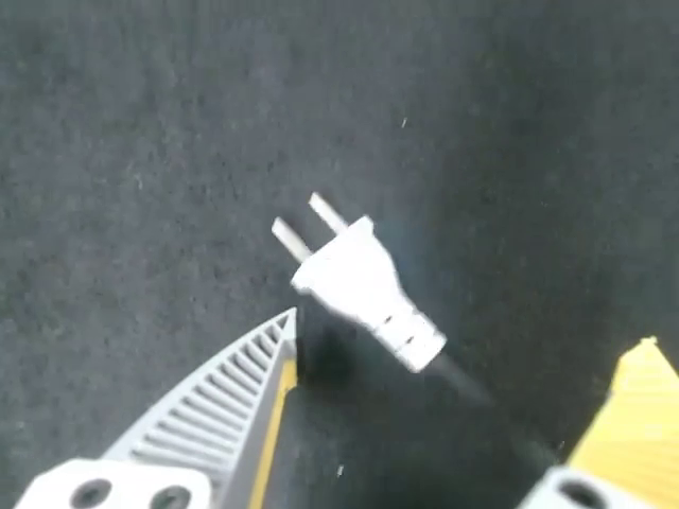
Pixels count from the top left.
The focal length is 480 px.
Depth estimate for pixel x=74, y=442, please.
130 mm
What's the distance to pixel x=358, y=298 from the camera position?
136 mm
The black cloth at pixel x=159, y=127 and the white plug at pixel x=354, y=278: distance?
70 mm
What's the range from the camera to pixel x=362, y=160?
140 mm
Please tell me the depth of the black cloth at pixel x=159, y=127 as seen from the camera.
137 mm
the depth at the white plug at pixel x=354, y=278?
137 mm
Quick one: depth of pixel x=510, y=432?
137 mm
Give the depth of pixel x=265, y=92 relative to the camera.
139 mm
